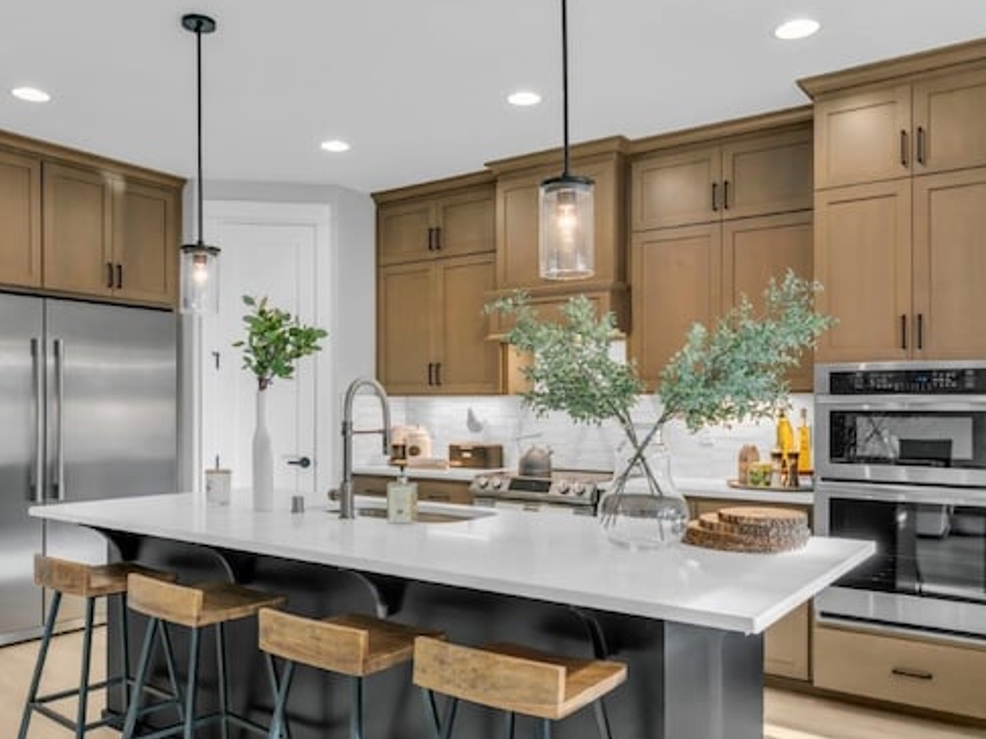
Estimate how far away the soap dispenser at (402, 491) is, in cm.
270.9
